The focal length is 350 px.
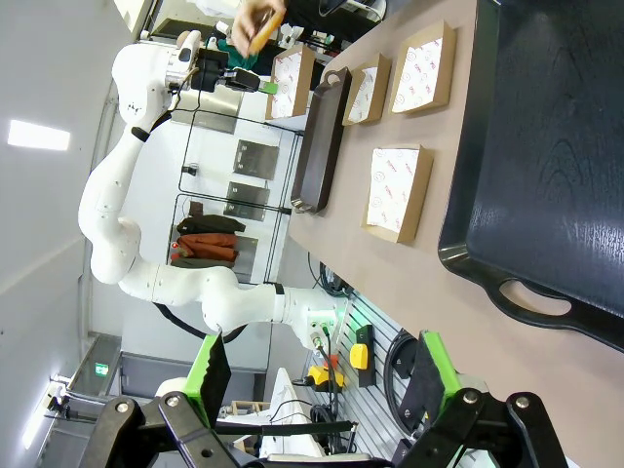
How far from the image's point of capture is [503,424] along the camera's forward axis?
3.18 inches

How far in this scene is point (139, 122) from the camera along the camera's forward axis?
633 mm

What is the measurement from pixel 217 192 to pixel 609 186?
4290mm

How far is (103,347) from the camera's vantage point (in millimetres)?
4052

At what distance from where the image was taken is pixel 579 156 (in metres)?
0.247

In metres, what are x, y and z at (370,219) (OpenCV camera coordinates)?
(0.099, -0.038, 0.597)

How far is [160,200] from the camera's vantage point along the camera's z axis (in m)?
4.028

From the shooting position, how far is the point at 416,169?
0.485m

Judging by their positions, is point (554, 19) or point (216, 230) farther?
point (216, 230)

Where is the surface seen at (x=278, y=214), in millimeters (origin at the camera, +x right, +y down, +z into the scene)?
(-438, -348, 4476)

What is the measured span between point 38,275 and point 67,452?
167.5 cm

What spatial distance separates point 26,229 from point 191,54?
2.632m

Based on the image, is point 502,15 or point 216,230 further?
point 216,230

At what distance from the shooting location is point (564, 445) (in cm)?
21.3

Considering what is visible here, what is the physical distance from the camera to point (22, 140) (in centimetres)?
185.8

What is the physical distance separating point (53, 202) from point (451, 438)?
3538 mm

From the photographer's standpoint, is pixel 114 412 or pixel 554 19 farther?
pixel 554 19

